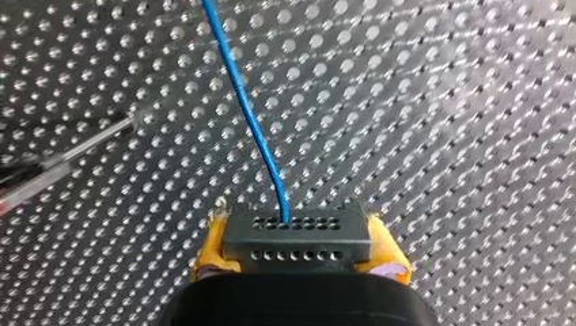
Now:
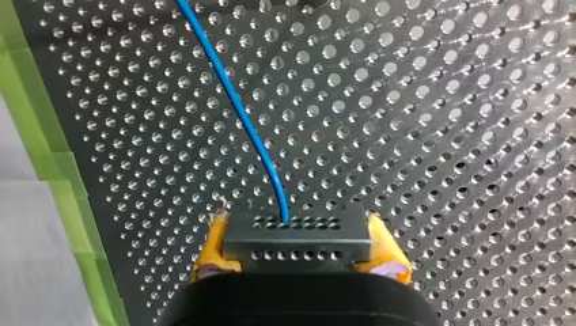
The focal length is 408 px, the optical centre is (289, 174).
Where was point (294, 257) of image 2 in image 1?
moved
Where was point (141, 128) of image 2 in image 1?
out of view
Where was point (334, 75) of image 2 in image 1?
[150, 183]
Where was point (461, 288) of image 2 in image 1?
out of view
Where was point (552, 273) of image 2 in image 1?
out of view
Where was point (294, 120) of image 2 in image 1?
[119, 216]
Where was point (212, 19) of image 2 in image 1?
[38, 131]
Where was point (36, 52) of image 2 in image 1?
out of view
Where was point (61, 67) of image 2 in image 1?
out of view
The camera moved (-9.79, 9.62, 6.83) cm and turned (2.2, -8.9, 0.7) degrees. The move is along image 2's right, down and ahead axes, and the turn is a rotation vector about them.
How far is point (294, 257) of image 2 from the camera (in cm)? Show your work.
In image 1: it moved, so can't triangulate
Depth by eye ≈ 11.4 cm
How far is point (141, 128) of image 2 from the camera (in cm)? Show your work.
In image 1: out of view, so can't triangulate
Depth by eye ≈ 35.6 cm
